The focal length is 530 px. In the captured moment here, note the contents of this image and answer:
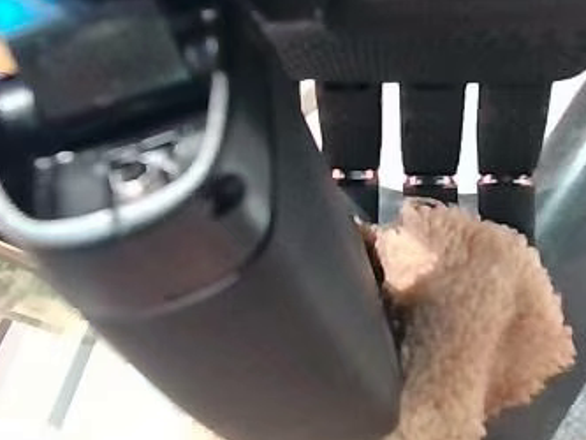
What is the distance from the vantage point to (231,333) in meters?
0.067

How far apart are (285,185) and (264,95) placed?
0.011 metres

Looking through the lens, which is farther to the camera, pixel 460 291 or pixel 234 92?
pixel 460 291

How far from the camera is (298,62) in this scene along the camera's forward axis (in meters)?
0.085

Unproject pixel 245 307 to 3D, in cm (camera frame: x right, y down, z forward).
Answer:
(-0.5, 1.0, 6.4)

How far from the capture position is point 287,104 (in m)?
0.067

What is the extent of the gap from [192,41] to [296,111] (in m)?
0.016

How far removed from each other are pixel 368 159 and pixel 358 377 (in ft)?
0.239

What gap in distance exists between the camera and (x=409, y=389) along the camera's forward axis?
3.46 inches

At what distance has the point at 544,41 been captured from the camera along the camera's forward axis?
0.224ft

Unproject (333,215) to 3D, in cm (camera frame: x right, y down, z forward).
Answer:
(0.5, -0.1, 7.3)

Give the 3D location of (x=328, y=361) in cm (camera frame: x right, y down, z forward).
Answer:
(0.5, 2.0, 7.5)

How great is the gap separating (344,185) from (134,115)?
7.9 centimetres

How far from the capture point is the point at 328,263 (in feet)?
0.231

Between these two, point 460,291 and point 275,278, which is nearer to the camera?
point 275,278

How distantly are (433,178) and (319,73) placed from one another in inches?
2.41

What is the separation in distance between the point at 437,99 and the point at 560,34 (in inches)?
2.22

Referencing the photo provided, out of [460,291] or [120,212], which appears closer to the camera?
[120,212]

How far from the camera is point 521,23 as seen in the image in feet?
0.192

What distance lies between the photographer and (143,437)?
130mm

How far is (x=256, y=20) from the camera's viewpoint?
6.4cm
